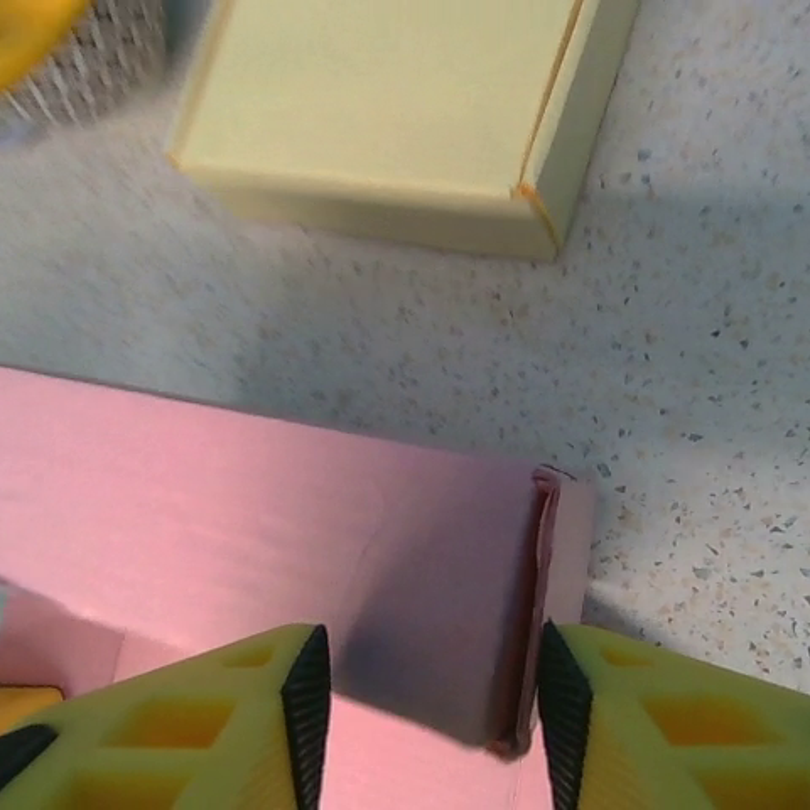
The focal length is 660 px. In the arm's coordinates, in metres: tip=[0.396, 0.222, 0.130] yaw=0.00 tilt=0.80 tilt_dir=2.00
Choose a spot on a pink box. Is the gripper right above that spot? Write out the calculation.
Pink box: at (154, 530)
Where the gripper would land: (451, 652)
Offset right in the image ≈ -0.057 m
Offset up in the image ≈ 0.020 m
Image right, in the arm's axes = (cos(yaw), sin(yaw)) = (cos(0.00), sin(0.00)) = (1.000, 0.000)
Image up, in the arm's axes = (-sin(yaw), cos(yaw)) = (0.000, 1.000)
Move = offset right × image right + offset up × image up = -0.057 × (1.000, 0.000) + 0.020 × (0.000, 1.000) = (-0.057, 0.020) m
Goal = tip + move = (0.396, 0.222) + (-0.057, 0.020) = (0.339, 0.242) m
Length of the move = √((-0.057)² + 0.020²) = 0.060 m
Lined up (within 0.02 m)? 0.060 ≥ 0.02, so no
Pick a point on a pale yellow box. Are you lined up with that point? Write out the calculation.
Pale yellow box: at (424, 122)
Where the gripper would land: (451, 652)
Offset right in the image ≈ -0.032 m
Offset up in the image ≈ 0.149 m
Image right, in the arm's axes = (cos(yaw), sin(yaw)) = (cos(0.00), sin(0.00)) = (1.000, 0.000)
Image up, in the arm's axes = (-sin(yaw), cos(yaw)) = (0.000, 1.000)
Move = offset right × image right + offset up × image up = -0.032 × (1.000, 0.000) + 0.149 × (0.000, 1.000) = (-0.032, 0.149) m
Goal = tip + move = (0.396, 0.222) + (-0.032, 0.149) = (0.364, 0.371) m
Length of the move = √((-0.032)² + 0.149²) = 0.152 m
Lined up (within 0.02 m)? 0.152 ≥ 0.02, so no
